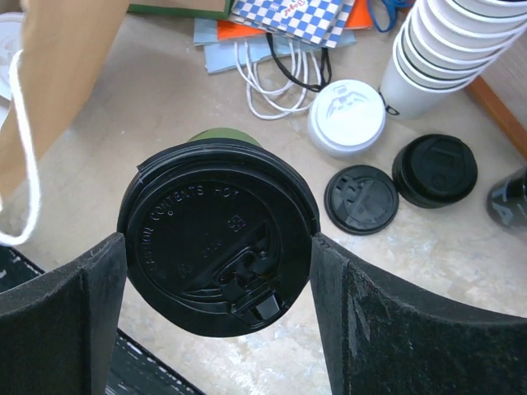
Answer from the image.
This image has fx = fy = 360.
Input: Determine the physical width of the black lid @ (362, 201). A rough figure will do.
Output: 0.08 meters
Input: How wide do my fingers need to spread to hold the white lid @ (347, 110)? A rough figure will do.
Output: 0.09 meters
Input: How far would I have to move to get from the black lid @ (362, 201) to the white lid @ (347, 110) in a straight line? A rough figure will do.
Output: 0.11 meters
